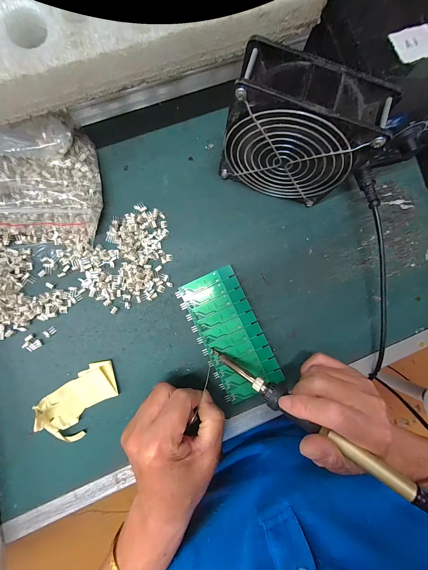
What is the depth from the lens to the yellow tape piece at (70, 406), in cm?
23.6
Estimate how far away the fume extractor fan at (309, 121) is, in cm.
22.1
